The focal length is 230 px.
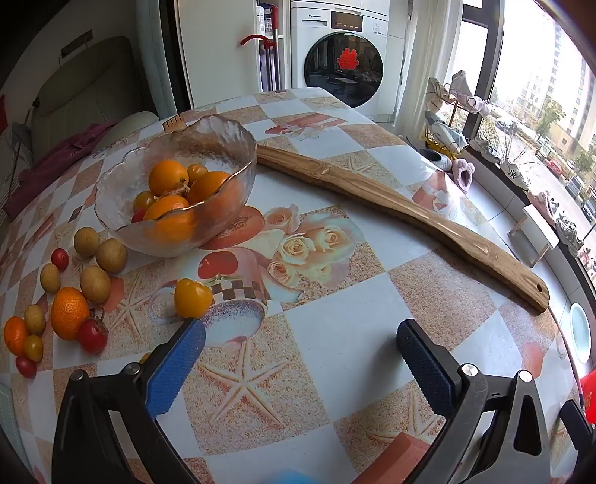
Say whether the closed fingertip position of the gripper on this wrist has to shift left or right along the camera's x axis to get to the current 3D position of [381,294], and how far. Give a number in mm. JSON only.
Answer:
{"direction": "right", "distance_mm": 47}

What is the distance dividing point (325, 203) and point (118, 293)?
16.7 centimetres

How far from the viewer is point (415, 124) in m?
1.210

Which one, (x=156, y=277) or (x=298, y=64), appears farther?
(x=298, y=64)

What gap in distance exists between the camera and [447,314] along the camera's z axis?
115 mm

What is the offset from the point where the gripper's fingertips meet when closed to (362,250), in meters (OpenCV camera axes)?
(0.040, -0.037, 0.013)

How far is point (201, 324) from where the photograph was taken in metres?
0.106

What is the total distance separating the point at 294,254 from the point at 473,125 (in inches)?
64.62

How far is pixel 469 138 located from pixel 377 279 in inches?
63.99

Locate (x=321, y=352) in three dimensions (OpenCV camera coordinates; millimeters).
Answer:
(11, 49, 107)

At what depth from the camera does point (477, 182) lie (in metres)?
1.139

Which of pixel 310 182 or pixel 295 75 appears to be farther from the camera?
pixel 295 75

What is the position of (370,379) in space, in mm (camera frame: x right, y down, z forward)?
(34, 62, 97)

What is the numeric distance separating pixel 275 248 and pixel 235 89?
802 millimetres

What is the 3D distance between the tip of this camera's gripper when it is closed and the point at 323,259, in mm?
36

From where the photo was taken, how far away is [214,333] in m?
0.112

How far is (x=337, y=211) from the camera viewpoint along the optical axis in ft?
0.537

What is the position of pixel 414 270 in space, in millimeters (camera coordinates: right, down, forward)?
(73, 10, 134)

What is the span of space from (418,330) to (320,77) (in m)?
1.302

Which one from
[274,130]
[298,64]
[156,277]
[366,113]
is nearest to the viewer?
[156,277]

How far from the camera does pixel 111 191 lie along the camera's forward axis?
0.419ft

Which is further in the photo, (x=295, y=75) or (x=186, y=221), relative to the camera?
(x=295, y=75)

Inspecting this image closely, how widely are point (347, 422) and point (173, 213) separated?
5.02 inches

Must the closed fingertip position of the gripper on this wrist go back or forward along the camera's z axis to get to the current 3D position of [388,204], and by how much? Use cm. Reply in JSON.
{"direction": "forward", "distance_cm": 2.2}

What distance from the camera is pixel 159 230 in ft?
0.329

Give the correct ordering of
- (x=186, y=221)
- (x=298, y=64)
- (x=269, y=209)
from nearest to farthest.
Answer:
(x=186, y=221)
(x=269, y=209)
(x=298, y=64)

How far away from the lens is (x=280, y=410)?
89mm
